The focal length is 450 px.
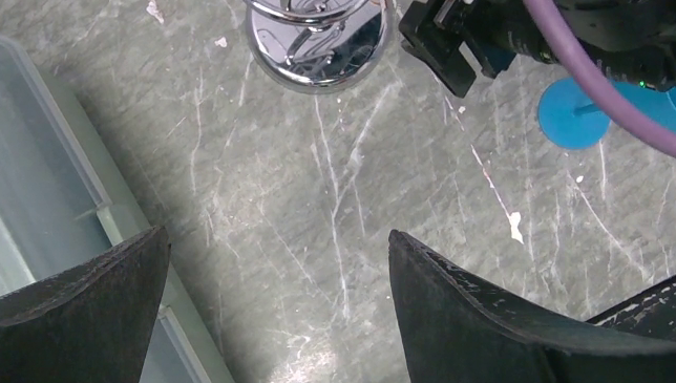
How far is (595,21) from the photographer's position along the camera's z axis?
0.675 ft

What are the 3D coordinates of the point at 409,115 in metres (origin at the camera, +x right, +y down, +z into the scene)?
(0.073, -0.079, 0.479)

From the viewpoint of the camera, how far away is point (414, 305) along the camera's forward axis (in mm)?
120

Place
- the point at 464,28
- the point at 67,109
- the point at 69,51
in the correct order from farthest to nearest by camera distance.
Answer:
the point at 69,51 > the point at 67,109 > the point at 464,28

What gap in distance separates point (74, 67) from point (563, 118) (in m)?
0.514

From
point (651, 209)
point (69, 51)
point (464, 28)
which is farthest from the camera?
point (651, 209)

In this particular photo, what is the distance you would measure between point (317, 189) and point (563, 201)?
0.256 meters

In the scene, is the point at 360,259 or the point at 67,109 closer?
the point at 67,109

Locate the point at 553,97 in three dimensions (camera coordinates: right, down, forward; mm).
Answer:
(223, -98, 490)

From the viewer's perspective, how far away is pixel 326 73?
1.490 feet

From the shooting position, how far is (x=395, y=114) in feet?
1.569

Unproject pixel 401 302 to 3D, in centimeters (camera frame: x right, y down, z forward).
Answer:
(1.8, 3.2, 13.4)

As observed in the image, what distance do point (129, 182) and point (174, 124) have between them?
0.076m

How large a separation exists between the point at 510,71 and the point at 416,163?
138 millimetres

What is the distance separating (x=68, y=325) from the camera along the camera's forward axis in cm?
8.0

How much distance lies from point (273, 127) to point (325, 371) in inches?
10.22

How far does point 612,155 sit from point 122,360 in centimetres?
52.3

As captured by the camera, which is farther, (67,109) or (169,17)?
(169,17)

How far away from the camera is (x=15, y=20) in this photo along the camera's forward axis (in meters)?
0.443

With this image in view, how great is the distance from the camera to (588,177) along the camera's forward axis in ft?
1.628

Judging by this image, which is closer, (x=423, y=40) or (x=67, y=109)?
(x=423, y=40)

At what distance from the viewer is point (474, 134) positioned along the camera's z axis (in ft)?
1.593

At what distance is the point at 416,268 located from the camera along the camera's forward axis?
0.119m
